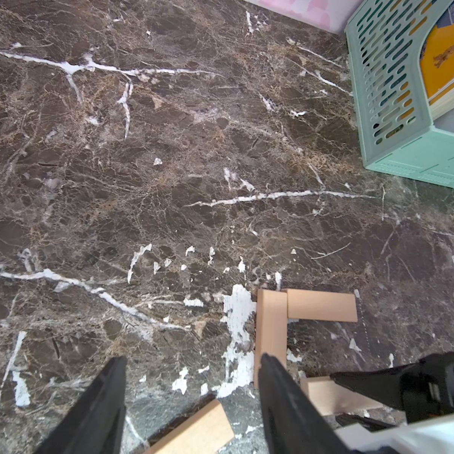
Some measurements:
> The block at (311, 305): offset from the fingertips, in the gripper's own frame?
12.8 cm right, 10.7 cm down and 14.7 cm forward
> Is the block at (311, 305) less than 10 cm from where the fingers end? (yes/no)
no
